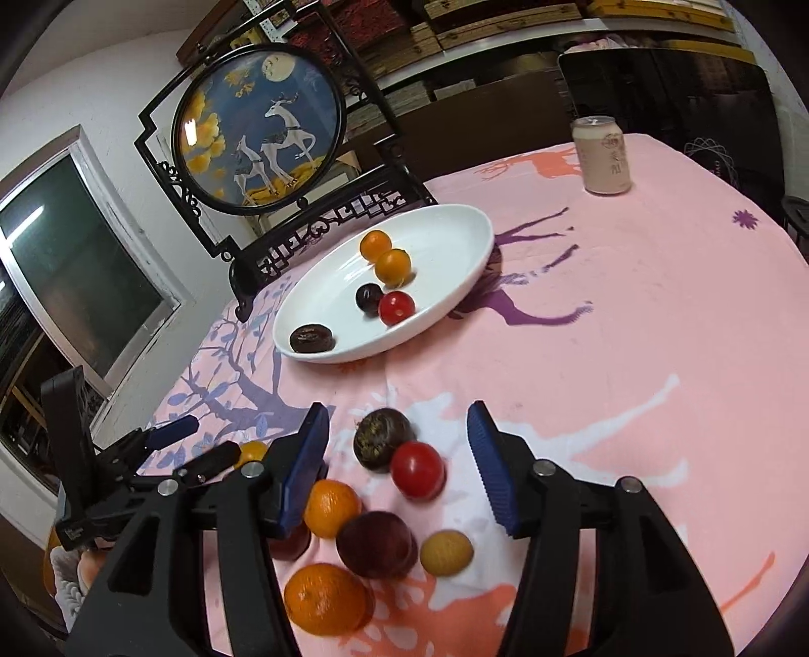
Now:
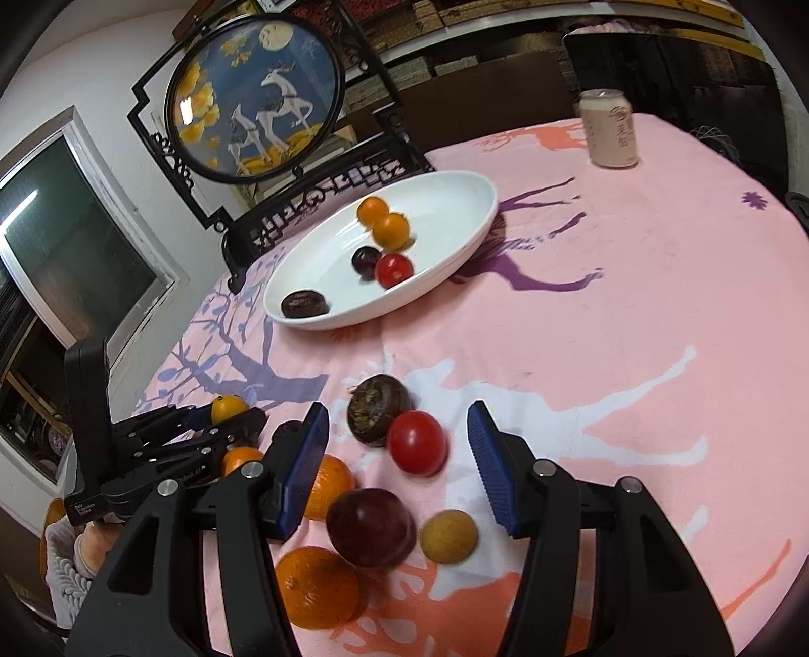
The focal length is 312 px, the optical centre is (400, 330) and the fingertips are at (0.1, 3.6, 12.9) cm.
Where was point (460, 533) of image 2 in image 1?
[455, 550]
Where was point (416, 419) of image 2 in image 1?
[416, 448]
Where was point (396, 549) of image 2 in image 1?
[399, 564]
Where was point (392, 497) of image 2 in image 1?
[395, 518]
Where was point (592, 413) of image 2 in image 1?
[579, 440]
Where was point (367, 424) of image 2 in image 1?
[373, 453]
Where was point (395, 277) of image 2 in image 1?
[397, 315]
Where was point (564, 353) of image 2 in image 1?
[554, 385]
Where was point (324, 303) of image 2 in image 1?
[331, 338]
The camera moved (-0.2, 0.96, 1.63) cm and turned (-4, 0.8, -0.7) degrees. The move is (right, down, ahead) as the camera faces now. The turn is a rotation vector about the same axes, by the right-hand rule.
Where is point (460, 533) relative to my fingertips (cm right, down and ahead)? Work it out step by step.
Same point in image 1: (455, 550)
Lens distortion: noticeable, but triangulation still works here
Without the rotation = (455, 550) rotated by (4, -0.8, 0.7) degrees = (446, 519)
Disparity in x = 446 - 460 = -14 px
Pixels from centre = 446 - 400 = 46 px
Depth = (focal length * move right - pixels from centre * move ahead) / disparity = (312 * (-0.2) - 46 * 1.63) / (-14) = (-62.4 - 74.98) / (-14) = -137.38 / (-14) = 9.8 cm
Right of the camera ~ 2.3 cm
Down from the camera ~ 7.7 cm
From the fingertips = (right, down, depth) - fingertips = (2.3, 7.7, 9.8) - (0.1, 3.6, 12.9) = (2.2, 4.1, -3.1) cm
Between the fingers? no
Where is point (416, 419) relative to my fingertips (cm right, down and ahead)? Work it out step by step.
Same point in image 1: (416, 448)
Lens distortion: small
Without the rotation = (416, 448) rotated by (4, -0.8, 0.7) degrees = (410, 424)
Disparity in x = 410 - 416 = -6 px, too small to triangulate
Estimated depth ~ 14.5 cm
Right of the camera ~ 0.8 cm
Down from the camera ~ 4.3 cm
From the fingertips = (right, down, depth) - fingertips = (0.8, 4.3, 14.5) - (0.1, 3.6, 12.9) = (0.7, 0.7, 1.6) cm
Between the fingers? maybe
